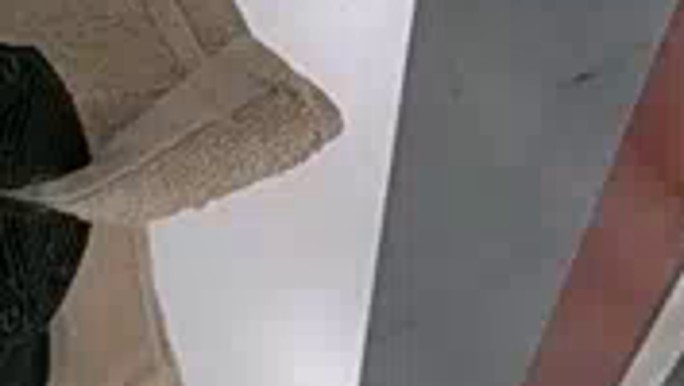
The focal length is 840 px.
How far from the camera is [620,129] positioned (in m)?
2.555

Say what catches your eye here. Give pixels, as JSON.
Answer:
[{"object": "towel", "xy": [229, 129]}]

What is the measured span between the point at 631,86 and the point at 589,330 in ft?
5.003

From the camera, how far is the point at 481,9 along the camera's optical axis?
5.992 feet

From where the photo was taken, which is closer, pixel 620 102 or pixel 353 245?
pixel 353 245

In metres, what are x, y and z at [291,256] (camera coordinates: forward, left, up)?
(0.621, 0.036, -0.047)

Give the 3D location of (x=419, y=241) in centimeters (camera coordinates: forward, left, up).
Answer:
(233.7, -21.8, -13.5)

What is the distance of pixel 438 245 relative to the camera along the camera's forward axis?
2402 mm

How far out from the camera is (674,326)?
14.189 feet

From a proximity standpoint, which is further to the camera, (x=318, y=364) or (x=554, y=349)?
(x=554, y=349)

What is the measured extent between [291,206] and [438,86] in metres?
1.385

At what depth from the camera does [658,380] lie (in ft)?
16.033

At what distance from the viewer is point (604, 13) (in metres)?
2.094

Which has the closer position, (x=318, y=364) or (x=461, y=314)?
(x=318, y=364)

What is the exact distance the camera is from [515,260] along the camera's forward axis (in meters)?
2.745

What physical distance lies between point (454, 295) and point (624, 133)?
2.418 ft

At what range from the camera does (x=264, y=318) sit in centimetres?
65.5

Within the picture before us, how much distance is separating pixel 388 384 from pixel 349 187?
2.332m
